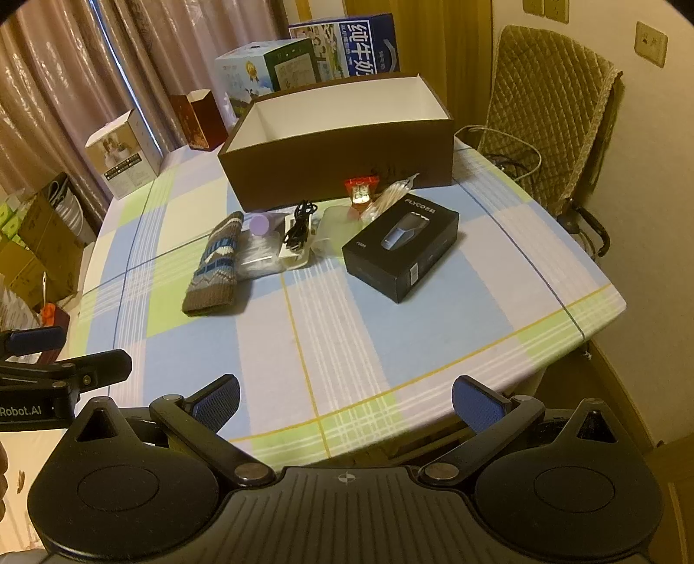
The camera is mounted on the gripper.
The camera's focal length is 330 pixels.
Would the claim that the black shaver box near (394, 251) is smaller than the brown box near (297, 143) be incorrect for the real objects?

No.

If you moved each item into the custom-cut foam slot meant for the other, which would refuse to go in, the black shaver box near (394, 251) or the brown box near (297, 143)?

The brown box.

